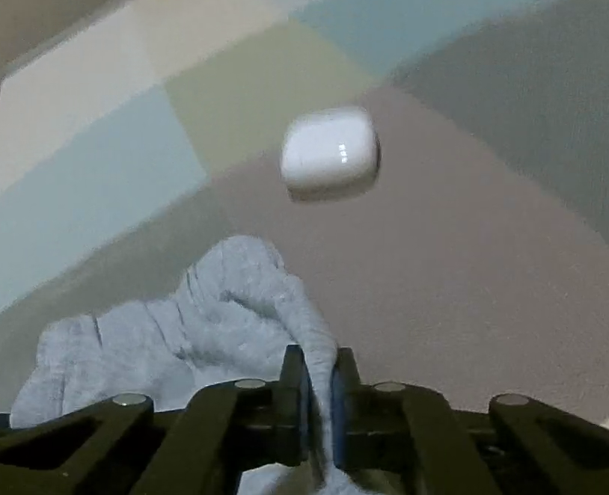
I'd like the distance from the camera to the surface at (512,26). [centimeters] 32.8 centimeters
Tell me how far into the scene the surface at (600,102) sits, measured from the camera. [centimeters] 25.3 centimeters
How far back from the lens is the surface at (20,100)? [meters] 0.640 meters
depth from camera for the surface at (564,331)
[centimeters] 18.4 centimeters
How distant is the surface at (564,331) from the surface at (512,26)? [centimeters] 23.1 centimeters
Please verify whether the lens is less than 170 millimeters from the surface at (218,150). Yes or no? No
